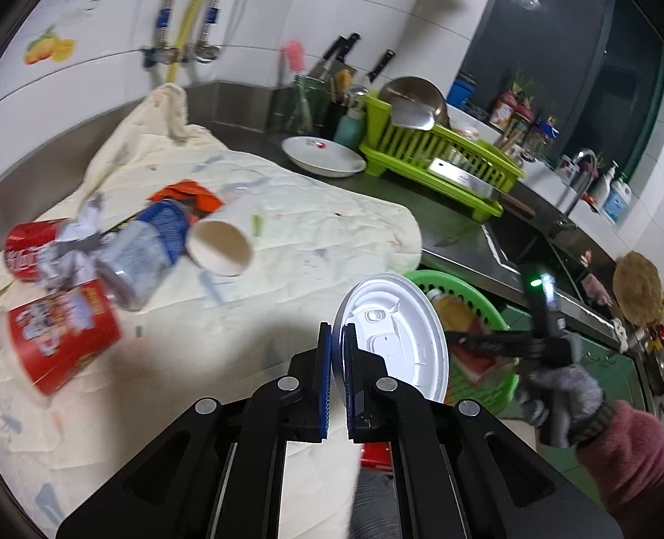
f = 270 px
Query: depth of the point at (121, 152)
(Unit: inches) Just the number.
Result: 12.3
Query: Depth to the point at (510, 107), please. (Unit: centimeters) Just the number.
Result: 63.8
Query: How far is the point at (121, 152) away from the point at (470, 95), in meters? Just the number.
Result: 0.966
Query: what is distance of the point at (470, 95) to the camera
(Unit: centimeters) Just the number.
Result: 65.7
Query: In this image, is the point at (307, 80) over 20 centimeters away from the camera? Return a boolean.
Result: true
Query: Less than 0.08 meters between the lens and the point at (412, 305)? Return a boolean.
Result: false
